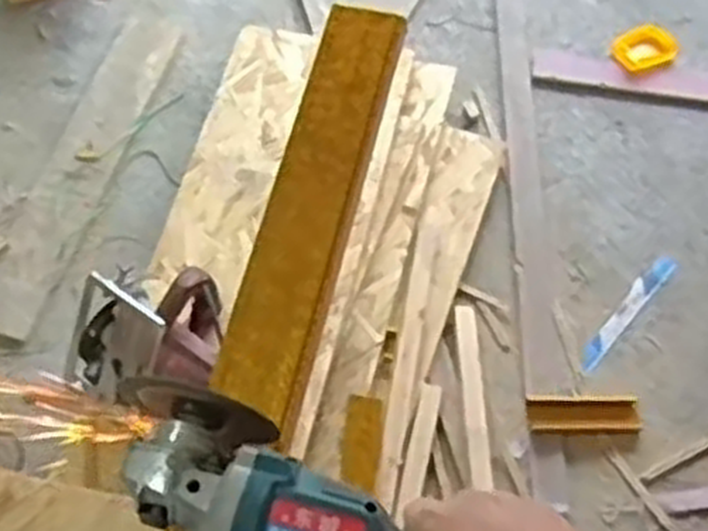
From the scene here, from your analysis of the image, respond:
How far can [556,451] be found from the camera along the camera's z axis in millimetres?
1402

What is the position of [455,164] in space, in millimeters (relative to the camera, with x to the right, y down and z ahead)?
(165, -164, 1592)

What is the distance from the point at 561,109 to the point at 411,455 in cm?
66.2

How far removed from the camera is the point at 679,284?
5.010 ft

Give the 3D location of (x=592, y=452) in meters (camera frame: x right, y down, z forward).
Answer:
(0.341, 0.268, 1.406)

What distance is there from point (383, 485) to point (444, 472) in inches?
3.78

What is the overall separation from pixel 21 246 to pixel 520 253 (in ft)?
2.588

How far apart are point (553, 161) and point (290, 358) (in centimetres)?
113.4

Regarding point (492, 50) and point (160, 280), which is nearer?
point (160, 280)

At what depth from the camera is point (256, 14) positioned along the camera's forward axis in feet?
5.842

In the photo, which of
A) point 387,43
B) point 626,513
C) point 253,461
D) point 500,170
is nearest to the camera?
point 253,461

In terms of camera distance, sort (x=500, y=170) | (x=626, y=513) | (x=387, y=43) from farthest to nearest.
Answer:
(x=500, y=170)
(x=626, y=513)
(x=387, y=43)

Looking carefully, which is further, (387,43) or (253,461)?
(387,43)

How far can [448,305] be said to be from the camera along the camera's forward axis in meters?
1.486

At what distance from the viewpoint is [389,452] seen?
4.500 ft

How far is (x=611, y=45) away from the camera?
1724mm

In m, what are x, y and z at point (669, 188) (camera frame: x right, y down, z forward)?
(0.517, -0.126, 1.615)

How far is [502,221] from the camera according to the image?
1575 millimetres

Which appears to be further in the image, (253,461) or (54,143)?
(54,143)

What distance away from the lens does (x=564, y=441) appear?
141.2 cm

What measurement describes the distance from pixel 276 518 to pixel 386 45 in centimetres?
35.6

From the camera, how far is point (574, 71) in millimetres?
1697

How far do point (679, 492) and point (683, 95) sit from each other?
2.254 ft
